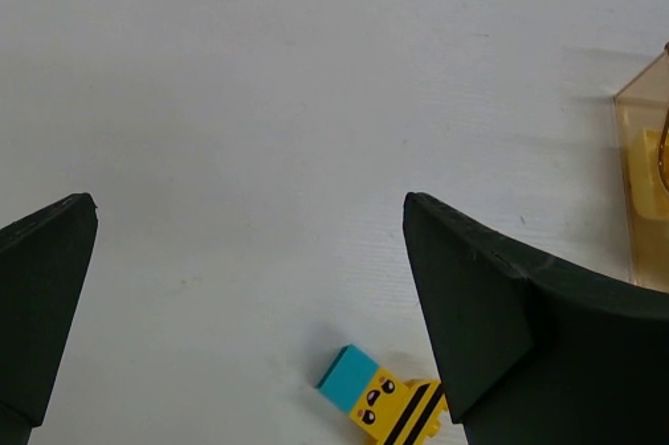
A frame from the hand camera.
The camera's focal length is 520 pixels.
teleop check: sideways distance from claw to the small teal block at 346,376?
Right 49 millimetres.

What's the camera's distance to the black-striped yellow brick at 407,421?
271 millimetres.

Is the black-striped yellow brick at 407,421 on the left or right of the gripper as seen in the photo?
Right.

